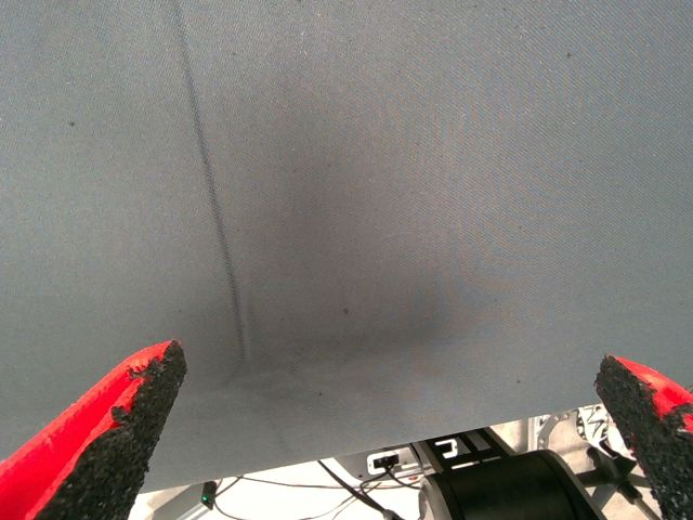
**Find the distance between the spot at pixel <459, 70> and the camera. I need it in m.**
0.167 meters

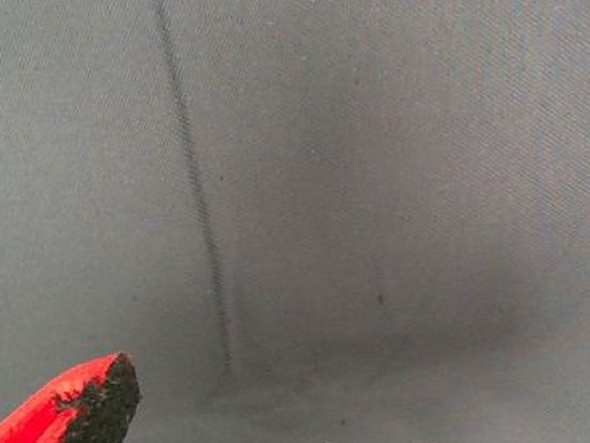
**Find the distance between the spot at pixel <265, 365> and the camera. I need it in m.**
0.195 meters

